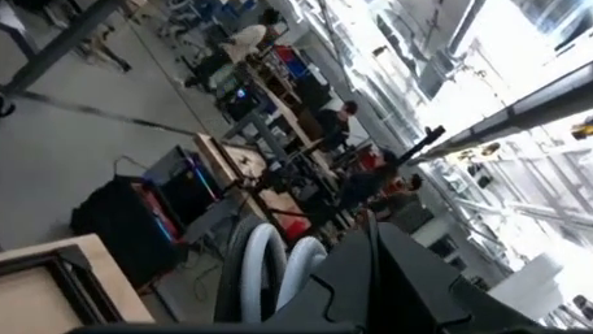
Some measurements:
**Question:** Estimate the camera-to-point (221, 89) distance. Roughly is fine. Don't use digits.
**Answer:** Five hundred forty centimetres

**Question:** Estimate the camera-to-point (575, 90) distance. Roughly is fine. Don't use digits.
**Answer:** One hundred ninety-two centimetres

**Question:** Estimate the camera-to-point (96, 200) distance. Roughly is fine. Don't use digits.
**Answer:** Two hundred eighteen centimetres

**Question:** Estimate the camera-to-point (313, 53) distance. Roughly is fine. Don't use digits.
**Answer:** Five hundred thirty-two centimetres

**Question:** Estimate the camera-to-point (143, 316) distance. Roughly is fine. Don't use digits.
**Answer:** Ninety-four centimetres

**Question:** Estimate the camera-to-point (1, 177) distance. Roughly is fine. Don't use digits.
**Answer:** One hundred ninety-four centimetres

